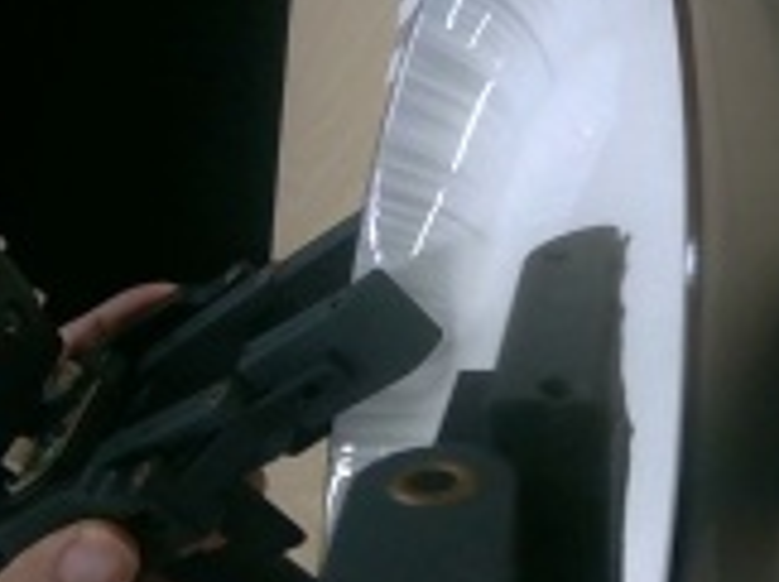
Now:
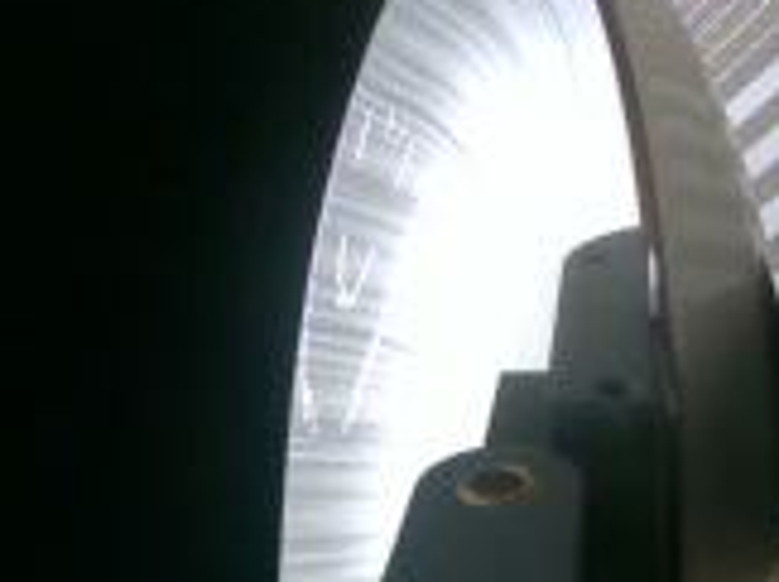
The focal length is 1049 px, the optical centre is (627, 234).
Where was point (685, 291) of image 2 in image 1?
moved
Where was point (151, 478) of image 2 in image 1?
[180, 115]
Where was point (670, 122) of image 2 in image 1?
moved
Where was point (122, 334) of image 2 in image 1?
out of view
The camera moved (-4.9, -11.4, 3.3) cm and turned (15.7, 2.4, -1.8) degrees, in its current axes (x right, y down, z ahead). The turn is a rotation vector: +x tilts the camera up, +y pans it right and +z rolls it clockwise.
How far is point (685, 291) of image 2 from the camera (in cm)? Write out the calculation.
In image 1: it moved, so can't triangulate
Estimated depth ≈ 8.7 cm
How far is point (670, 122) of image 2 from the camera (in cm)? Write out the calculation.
In image 1: it moved, so can't triangulate
Estimated depth ≈ 9.5 cm
